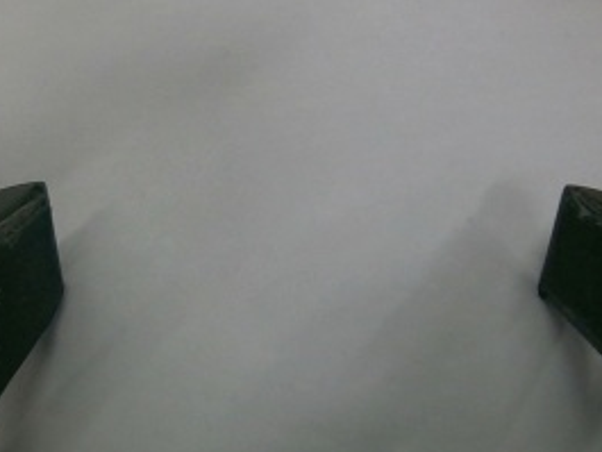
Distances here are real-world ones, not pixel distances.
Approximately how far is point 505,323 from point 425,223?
2.4 cm

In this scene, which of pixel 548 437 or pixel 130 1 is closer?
pixel 548 437

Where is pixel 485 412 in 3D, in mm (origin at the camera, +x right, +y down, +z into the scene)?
(32, 33, 89)

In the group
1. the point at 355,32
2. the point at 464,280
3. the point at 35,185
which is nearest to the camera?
the point at 35,185

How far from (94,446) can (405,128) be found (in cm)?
8.7

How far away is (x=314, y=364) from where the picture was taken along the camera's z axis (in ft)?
0.292

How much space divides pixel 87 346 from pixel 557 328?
0.285 feet

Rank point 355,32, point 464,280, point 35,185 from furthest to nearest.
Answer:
1. point 355,32
2. point 464,280
3. point 35,185

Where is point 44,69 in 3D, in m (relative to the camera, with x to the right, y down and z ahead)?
(-0.059, -0.036, 0.107)

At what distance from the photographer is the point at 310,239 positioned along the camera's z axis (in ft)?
0.321

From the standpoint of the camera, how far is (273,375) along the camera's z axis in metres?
0.088

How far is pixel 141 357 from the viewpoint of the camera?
0.086m

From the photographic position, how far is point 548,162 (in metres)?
0.110

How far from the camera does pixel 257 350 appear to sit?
0.089 m

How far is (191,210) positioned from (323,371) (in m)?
0.040

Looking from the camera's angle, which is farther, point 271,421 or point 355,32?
point 355,32

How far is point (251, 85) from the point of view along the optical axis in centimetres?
11.0

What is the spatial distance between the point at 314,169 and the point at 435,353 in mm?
43

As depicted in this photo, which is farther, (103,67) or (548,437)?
(103,67)

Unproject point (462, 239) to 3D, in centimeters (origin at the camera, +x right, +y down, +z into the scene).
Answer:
(3.2, 0.3, 10.1)

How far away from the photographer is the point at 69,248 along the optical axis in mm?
93

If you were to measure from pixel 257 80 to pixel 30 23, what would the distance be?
57 millimetres

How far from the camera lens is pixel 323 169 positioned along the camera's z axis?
4.09 inches
